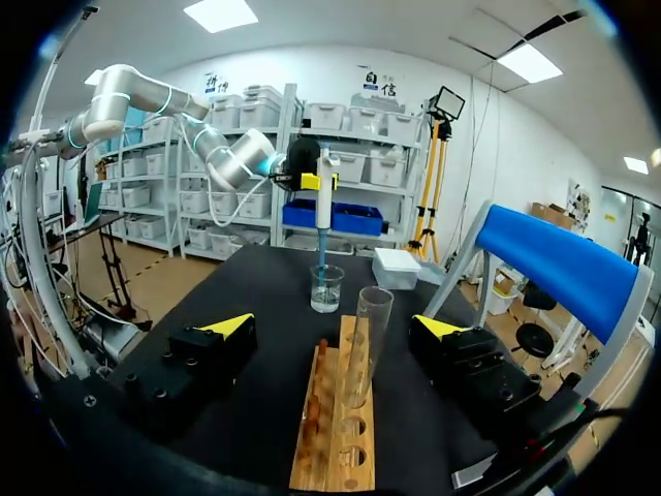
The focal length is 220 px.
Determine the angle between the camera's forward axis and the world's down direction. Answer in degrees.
69°.
